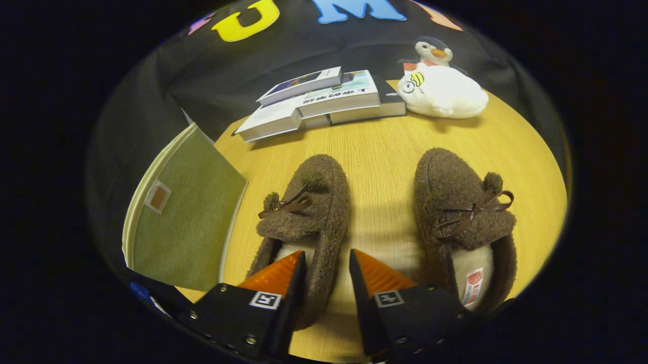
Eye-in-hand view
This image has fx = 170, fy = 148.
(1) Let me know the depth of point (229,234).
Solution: 24.7 cm
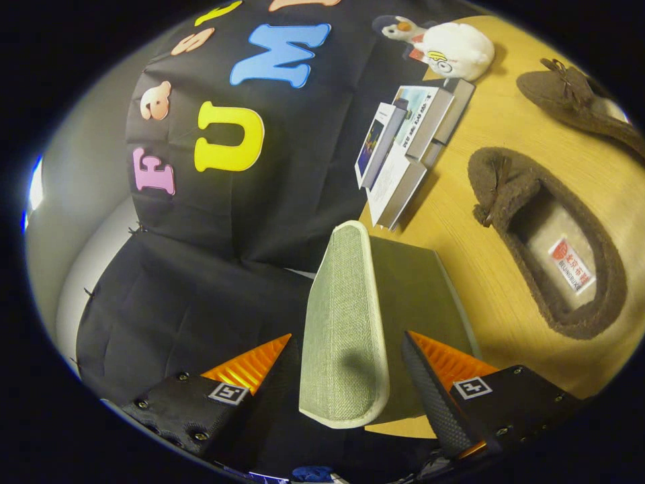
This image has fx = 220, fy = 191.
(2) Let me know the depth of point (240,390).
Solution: 6.4 cm
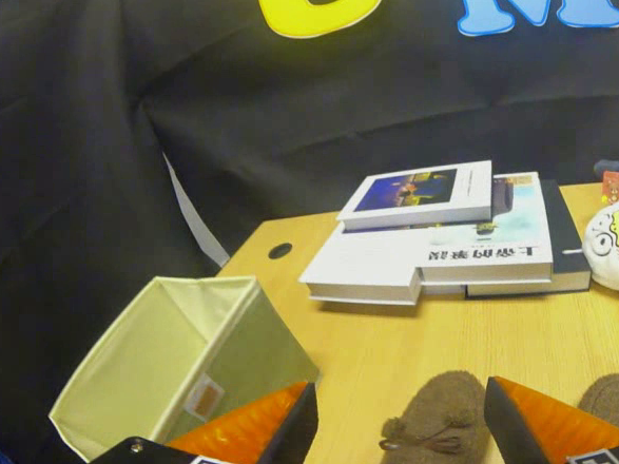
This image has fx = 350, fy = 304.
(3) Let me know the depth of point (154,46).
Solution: 79.7 cm
